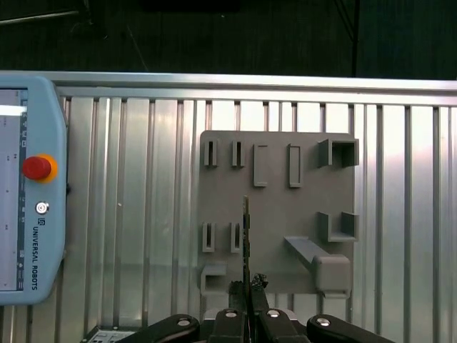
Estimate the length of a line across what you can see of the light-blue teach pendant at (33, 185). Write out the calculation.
Physical size ~ 29.0 cm
Edge pixels: (33, 75), (33, 304)
Size in the image = 304 - 75 = 229 px
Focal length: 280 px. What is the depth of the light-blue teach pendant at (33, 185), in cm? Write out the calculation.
Depth = focal length * physical size / size in the image = 280 * 29.0 / 229 = 35.5 cm
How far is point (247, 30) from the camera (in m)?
1.194
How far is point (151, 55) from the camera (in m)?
1.185
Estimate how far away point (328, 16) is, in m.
1.200
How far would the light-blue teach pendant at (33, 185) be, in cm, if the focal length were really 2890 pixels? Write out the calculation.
Depth = focal length * physical size / size in the image = 2890 * 29.0 / 229 = 366.0 cm
